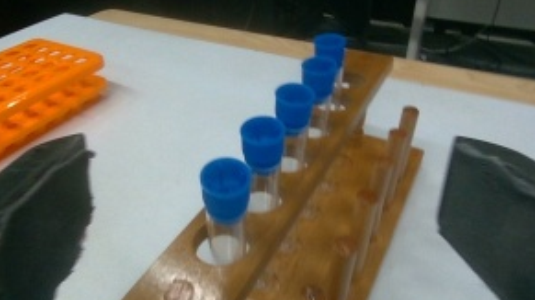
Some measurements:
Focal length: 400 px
**Looking at this photo, what's the depth of the blue screw cap @ (260, 127)? Roughly is fine. Reply in plain English.**
The blue screw cap @ (260, 127) sits about 15 cm away.

**Would a 3 cm slot accommodate the blue screw cap @ (260, 127) widthwise? Reply YES or NO.**
YES

**Can you estimate how long the blue screw cap @ (260, 127) is? Roughly is fine. Reply in plain English.**
It measures roughly 2 cm.

